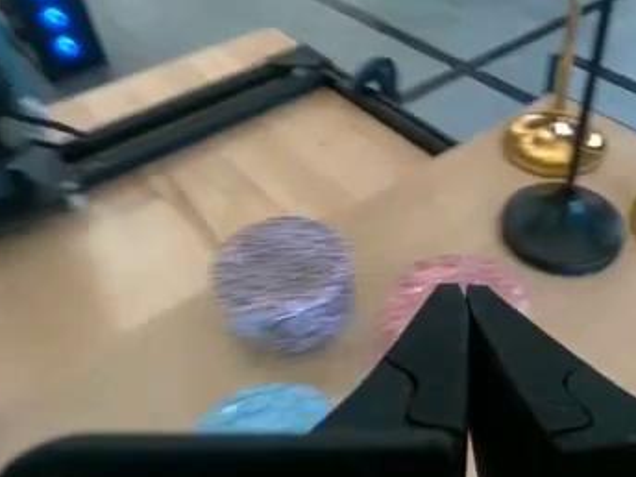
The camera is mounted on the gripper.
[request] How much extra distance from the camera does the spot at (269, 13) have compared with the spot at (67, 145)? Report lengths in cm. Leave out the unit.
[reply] 219.4
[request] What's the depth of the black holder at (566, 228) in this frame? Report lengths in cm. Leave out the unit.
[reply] 30.1
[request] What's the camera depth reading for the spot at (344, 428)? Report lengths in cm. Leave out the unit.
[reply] 6.0
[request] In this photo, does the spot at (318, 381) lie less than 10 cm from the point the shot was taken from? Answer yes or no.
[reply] no
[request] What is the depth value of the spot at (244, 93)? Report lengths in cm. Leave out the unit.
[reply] 74.0
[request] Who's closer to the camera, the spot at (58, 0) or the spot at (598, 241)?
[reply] spot at (598, 241)
